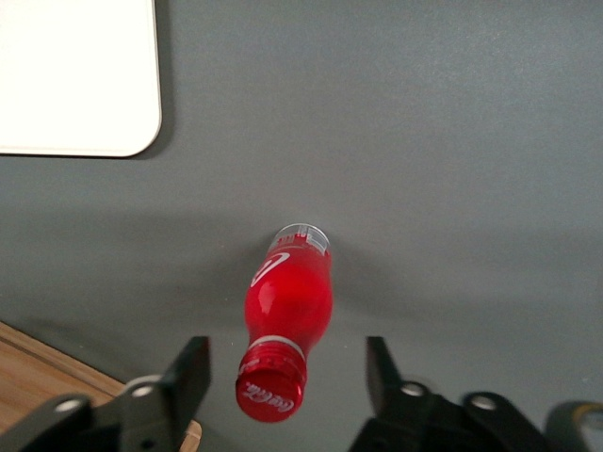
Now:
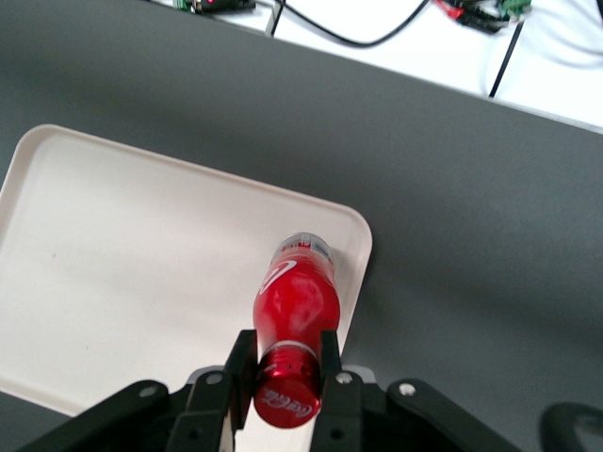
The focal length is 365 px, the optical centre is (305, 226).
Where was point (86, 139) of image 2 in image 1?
out of view
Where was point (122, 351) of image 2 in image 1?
out of view
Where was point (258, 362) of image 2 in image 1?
on the gripper
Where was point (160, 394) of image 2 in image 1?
on the gripper
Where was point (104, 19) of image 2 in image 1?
out of view
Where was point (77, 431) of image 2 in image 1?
on the gripper
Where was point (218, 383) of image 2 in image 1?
on the gripper
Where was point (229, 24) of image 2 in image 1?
out of view
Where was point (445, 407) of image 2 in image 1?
on the gripper
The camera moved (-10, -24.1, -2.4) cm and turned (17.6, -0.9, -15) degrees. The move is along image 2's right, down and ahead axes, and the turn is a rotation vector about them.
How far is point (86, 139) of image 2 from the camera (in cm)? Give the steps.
Match in image 1: out of view, so can't triangulate
Depth by eye ≈ 38.1 cm
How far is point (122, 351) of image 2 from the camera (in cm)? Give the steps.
Match in image 1: out of view, so can't triangulate
Depth by eye ≈ 35.7 cm
